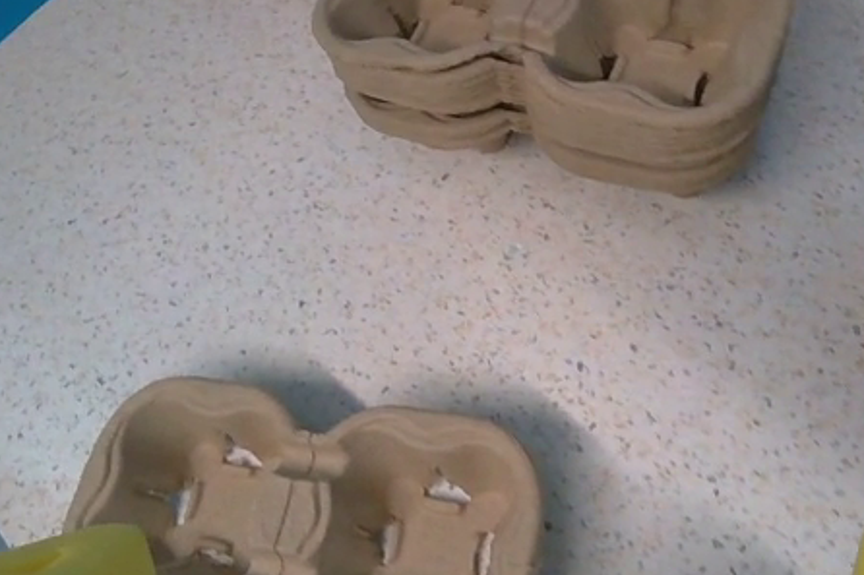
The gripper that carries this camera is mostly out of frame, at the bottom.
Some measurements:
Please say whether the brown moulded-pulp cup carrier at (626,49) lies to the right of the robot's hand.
Yes
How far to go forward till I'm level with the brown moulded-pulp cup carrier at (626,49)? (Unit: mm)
307 millimeters
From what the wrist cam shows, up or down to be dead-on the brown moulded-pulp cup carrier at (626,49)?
Up
